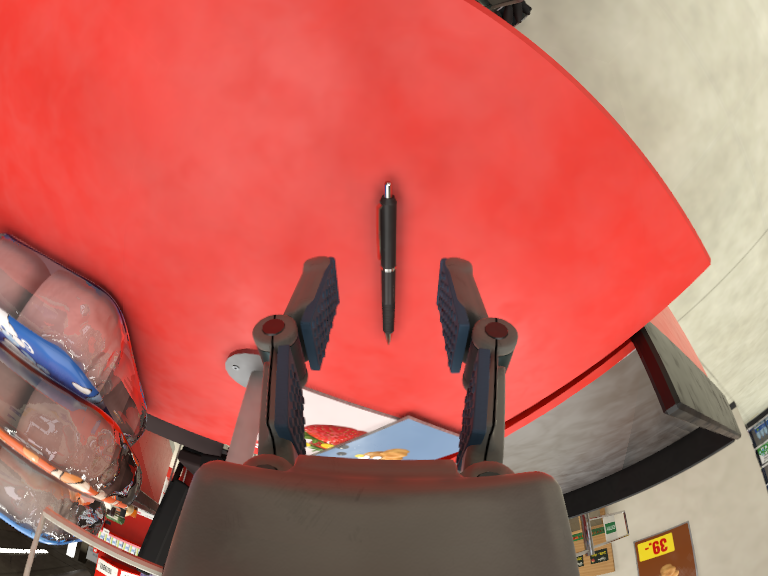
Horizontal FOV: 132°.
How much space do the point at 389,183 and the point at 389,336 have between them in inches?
5.01

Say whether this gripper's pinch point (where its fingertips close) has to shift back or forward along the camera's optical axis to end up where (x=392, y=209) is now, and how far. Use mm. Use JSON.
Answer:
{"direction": "forward", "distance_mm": 47}

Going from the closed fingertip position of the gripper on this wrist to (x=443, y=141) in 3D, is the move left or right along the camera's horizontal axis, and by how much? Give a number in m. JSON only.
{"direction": "right", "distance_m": 0.030}

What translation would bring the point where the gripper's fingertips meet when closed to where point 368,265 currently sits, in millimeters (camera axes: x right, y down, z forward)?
(-12, -19, 86)

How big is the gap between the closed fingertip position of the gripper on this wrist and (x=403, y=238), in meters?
0.080

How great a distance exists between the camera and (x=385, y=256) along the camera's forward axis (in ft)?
0.673

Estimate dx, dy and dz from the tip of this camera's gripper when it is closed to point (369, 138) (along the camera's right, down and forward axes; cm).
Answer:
(-0.9, -8.3, 2.7)

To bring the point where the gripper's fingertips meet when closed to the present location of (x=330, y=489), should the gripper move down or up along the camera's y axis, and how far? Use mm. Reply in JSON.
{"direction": "down", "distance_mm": 30}

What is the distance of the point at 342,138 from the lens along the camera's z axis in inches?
6.46

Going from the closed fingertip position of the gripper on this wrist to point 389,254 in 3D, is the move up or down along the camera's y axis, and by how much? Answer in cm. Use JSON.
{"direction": "up", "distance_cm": 2.5}

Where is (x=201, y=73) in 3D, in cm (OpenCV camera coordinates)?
(-9.8, -11.6, 13.4)

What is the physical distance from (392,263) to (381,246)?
0.014 meters

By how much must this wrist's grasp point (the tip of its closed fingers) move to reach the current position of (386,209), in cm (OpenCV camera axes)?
(0.0, -4.8, 4.6)

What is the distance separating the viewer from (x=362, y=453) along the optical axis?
0.449 meters

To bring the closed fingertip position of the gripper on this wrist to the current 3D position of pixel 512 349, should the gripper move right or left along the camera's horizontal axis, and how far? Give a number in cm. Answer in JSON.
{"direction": "right", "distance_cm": 3.8}

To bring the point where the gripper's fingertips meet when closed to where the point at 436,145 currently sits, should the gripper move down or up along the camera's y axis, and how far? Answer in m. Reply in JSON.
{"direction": "up", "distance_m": 0.080}

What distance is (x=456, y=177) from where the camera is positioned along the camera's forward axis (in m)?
0.177

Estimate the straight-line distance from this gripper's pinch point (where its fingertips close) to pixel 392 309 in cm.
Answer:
10.3

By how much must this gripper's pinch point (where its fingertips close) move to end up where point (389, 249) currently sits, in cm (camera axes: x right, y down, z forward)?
(0.2, -2.8, 6.5)
